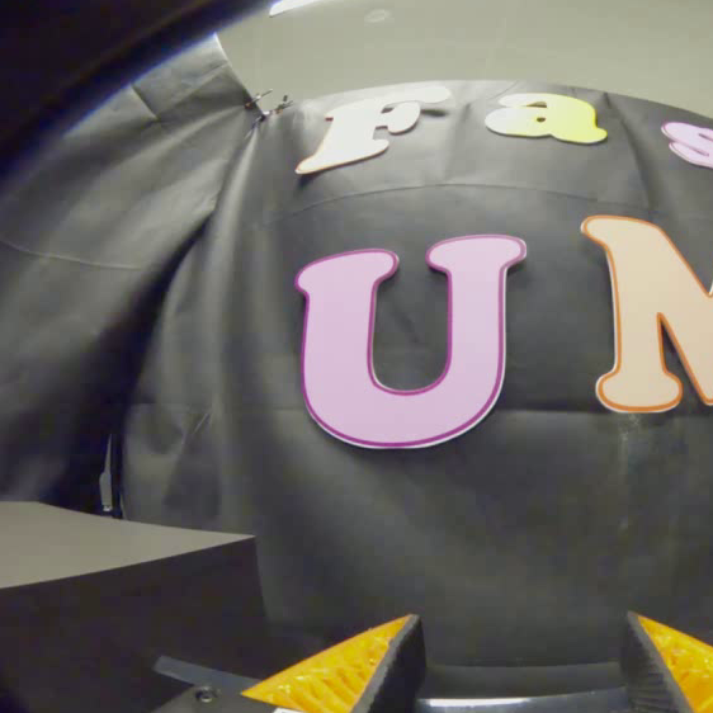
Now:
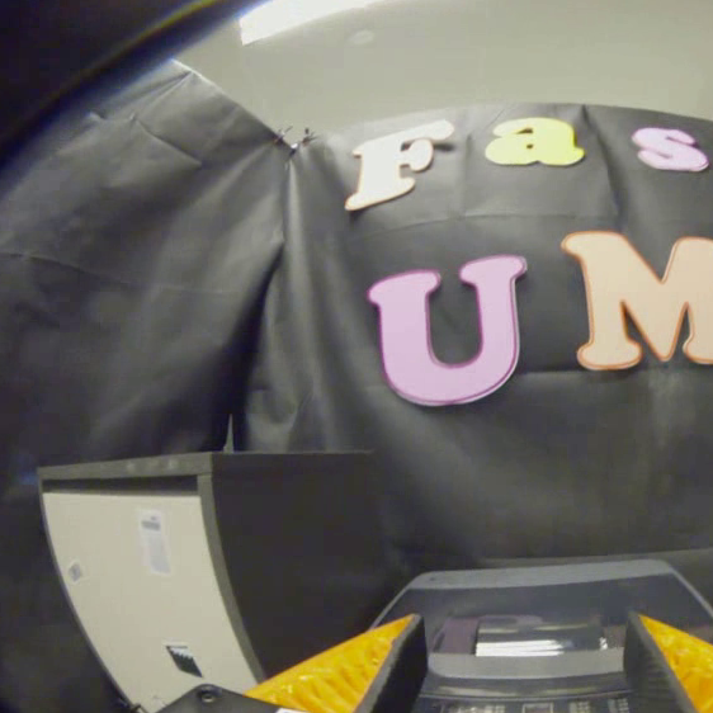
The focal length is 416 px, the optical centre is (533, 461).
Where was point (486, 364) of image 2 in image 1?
[453, 391]
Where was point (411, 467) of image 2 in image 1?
[331, 537]
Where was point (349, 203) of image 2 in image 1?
[302, 166]
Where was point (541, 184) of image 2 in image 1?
[551, 159]
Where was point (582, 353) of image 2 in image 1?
[602, 385]
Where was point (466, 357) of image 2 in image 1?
[423, 379]
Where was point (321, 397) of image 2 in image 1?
[220, 420]
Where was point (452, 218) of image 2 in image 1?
[429, 185]
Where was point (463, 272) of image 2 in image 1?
[434, 253]
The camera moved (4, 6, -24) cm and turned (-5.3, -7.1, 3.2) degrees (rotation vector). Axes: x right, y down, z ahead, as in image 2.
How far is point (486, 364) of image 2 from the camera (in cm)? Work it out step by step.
Same point in image 1: (453, 391)
Lens distortion: too large to triangulate
Depth by eye ≈ 70.0 cm
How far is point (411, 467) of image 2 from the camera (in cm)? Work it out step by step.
Same point in image 1: (331, 537)
Lens distortion: too large to triangulate
Depth by eye ≈ 71.5 cm
